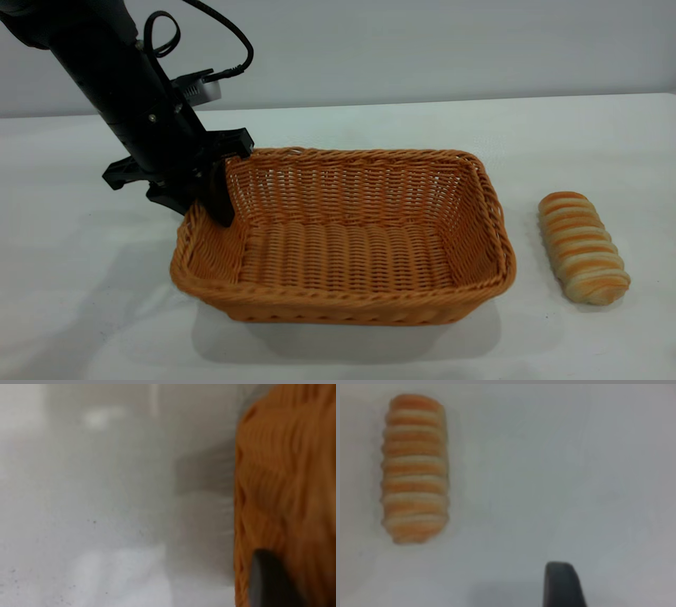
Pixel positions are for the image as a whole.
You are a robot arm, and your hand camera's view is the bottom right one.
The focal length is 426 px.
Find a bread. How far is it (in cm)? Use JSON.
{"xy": [415, 468], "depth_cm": 39.1}
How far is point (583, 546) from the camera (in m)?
0.430
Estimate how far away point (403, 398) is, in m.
0.416
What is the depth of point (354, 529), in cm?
41.2
